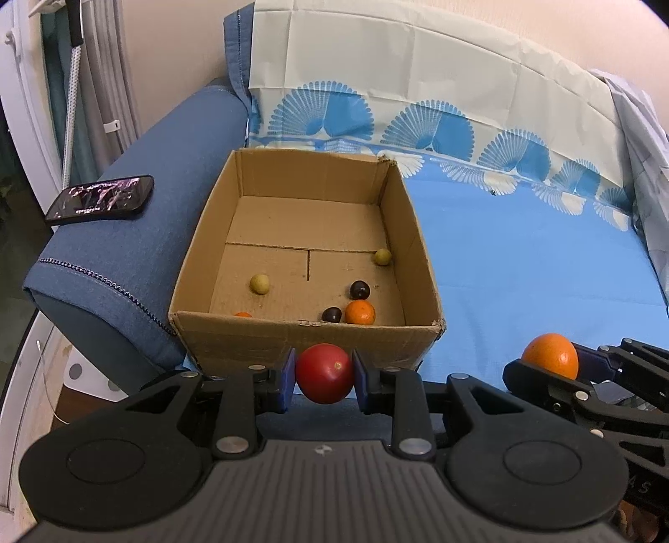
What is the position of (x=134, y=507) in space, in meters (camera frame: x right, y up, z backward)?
(-0.034, -0.040, -0.035)

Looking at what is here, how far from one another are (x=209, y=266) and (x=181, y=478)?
380mm

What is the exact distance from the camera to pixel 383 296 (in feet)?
1.445

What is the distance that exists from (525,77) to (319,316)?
2.823 feet

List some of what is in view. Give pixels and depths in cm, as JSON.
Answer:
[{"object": "blue sheet", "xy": [544, 259], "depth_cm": 56.3}, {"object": "blue armrest", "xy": [138, 234], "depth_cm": 31.7}, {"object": "dark phone", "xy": [100, 199], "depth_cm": 31.1}, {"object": "round red fruit", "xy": [325, 373], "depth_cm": 12.8}]

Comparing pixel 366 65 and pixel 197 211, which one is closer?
pixel 197 211

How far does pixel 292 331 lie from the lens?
291 millimetres

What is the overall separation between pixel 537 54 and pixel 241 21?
0.805m

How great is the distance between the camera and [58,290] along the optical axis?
236 millimetres

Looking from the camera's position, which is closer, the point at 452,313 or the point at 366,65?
the point at 452,313

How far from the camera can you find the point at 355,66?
0.629 meters

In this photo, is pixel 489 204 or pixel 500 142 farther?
pixel 500 142

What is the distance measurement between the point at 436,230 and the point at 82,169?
0.945 m

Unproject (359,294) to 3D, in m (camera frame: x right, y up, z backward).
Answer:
(0.045, -0.019, -0.420)

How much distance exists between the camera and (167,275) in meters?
0.344

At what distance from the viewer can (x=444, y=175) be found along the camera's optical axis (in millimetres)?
722

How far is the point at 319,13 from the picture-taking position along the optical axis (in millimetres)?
541

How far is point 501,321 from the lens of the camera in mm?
455
